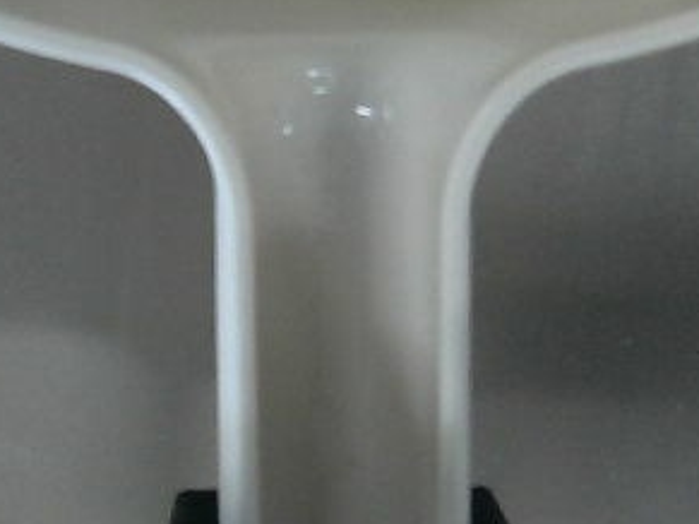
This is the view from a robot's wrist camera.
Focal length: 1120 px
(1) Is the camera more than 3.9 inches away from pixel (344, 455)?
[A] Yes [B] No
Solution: A
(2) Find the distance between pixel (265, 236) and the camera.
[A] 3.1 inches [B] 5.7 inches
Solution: B
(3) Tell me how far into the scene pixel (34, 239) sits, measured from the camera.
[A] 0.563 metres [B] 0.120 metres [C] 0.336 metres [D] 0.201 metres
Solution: D
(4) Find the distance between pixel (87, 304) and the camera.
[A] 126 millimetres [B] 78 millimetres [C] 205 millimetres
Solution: C
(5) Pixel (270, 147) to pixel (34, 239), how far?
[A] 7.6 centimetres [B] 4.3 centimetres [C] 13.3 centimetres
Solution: A
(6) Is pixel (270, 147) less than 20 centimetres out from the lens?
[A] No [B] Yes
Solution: B
